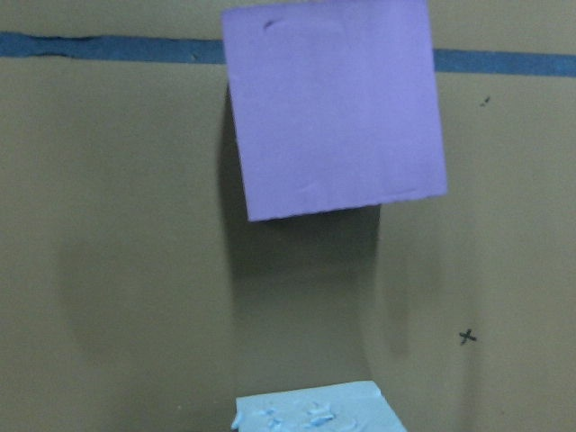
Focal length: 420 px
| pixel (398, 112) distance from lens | 12.1 cm. |
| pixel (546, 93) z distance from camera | 18.9 cm. |
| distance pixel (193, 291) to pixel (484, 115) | 15.0 cm. |
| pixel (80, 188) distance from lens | 16.8 cm. |
